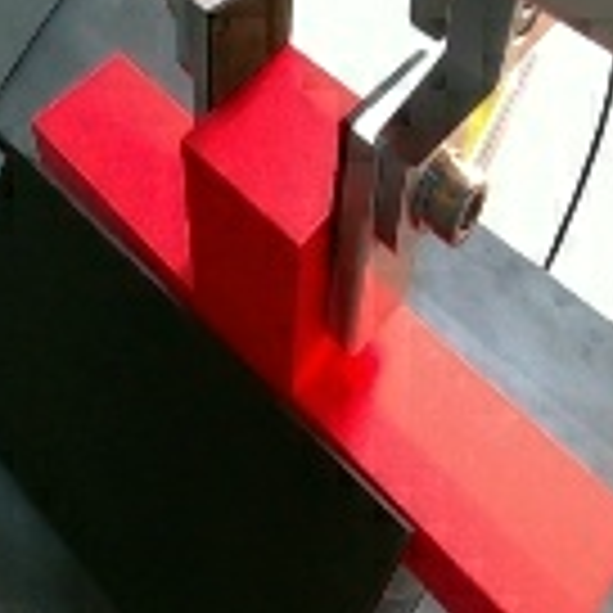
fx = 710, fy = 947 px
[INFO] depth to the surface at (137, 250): 168 mm.
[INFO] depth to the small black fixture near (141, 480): 148 mm.
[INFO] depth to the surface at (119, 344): 154 mm.
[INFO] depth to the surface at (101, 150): 180 mm.
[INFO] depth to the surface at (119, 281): 156 mm.
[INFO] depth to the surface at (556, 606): 128 mm.
